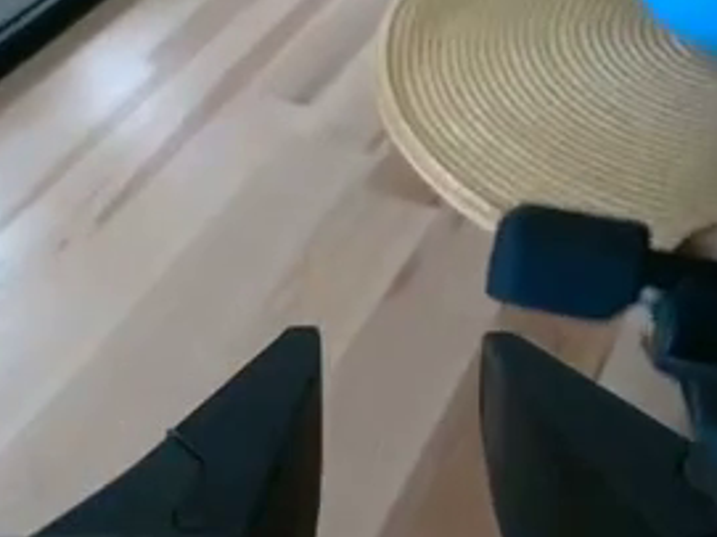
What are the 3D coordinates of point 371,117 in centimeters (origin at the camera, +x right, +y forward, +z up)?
(0.6, 42.5, 7.6)

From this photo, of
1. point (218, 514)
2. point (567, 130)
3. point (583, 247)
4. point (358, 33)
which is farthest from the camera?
point (358, 33)

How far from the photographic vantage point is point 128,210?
0.395 meters

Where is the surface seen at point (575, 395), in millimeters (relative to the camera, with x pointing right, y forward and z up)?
(22, 87, -13)

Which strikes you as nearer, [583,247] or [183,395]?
[583,247]

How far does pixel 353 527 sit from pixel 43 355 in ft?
0.480

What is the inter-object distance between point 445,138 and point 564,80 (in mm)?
74

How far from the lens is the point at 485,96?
425 mm

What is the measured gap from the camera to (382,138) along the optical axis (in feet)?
1.353

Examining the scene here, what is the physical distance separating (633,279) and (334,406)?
0.415 feet

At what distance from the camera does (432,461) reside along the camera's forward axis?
0.289 metres

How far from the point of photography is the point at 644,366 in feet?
1.007

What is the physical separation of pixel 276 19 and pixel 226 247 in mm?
191

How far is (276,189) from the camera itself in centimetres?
39.5

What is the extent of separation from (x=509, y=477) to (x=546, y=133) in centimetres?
32.6

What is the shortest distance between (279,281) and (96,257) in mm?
86

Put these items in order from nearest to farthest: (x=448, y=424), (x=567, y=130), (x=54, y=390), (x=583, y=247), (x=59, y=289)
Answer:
(x=583, y=247) < (x=448, y=424) < (x=54, y=390) < (x=59, y=289) < (x=567, y=130)

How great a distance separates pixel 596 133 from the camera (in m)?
0.397

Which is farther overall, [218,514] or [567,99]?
[567,99]

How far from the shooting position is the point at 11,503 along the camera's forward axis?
29.4 centimetres

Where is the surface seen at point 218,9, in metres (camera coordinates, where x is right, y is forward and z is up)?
(-0.086, 0.517, 0.160)

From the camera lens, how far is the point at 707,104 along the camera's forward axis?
40.4 centimetres

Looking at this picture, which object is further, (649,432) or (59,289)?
(59,289)
